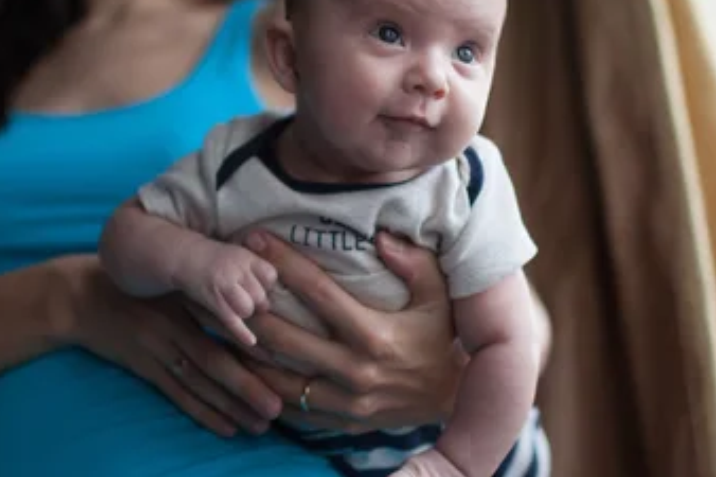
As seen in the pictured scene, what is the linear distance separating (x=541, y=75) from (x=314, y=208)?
2.05ft

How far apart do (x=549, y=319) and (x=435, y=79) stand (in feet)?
1.90

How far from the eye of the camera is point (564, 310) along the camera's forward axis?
108 cm

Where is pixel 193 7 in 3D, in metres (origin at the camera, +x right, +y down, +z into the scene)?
(-0.20, -0.28, 1.13)

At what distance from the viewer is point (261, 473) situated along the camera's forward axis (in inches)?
28.5

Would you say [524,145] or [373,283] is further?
[524,145]

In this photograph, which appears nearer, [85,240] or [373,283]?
[373,283]

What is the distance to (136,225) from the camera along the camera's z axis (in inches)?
26.4

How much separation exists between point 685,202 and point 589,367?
0.22 m

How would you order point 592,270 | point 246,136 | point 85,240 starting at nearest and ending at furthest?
point 246,136, point 85,240, point 592,270

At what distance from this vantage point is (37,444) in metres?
0.79

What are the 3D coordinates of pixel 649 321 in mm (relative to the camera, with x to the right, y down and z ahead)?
(292, 82, 984)

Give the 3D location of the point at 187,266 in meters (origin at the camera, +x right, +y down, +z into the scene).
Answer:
(-0.11, 0.02, 0.63)

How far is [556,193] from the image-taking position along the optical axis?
1.10 m

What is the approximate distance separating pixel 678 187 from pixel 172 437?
1.75 feet

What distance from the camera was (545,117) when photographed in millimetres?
1164

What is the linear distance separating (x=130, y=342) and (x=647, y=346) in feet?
1.69

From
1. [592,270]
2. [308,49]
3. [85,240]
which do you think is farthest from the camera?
[592,270]

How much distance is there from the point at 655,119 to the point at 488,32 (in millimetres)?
467

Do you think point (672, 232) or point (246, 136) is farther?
point (672, 232)

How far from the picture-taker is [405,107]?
57cm

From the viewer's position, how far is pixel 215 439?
749mm

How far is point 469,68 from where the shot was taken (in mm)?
587
